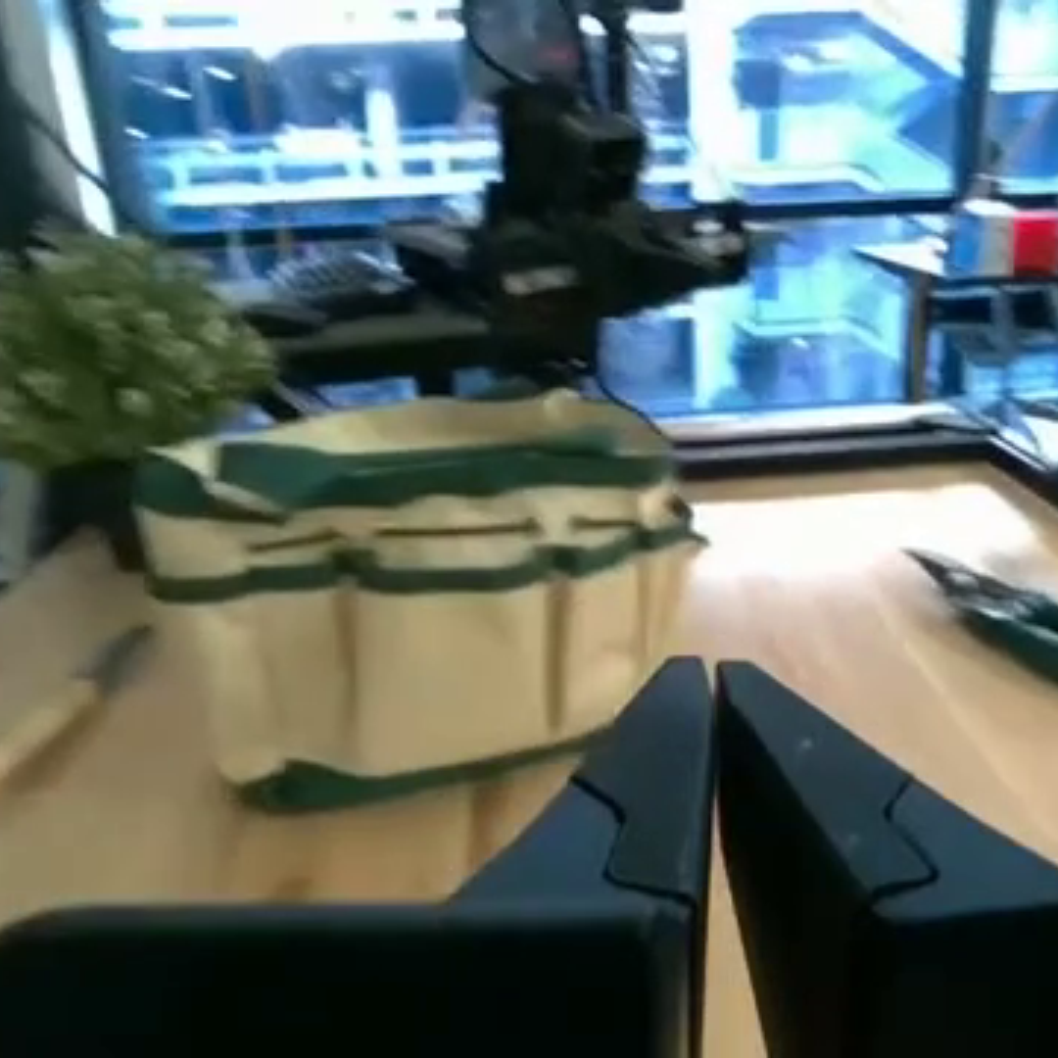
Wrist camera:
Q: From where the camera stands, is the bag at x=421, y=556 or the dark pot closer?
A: the bag
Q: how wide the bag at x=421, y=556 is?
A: 21.3 centimeters
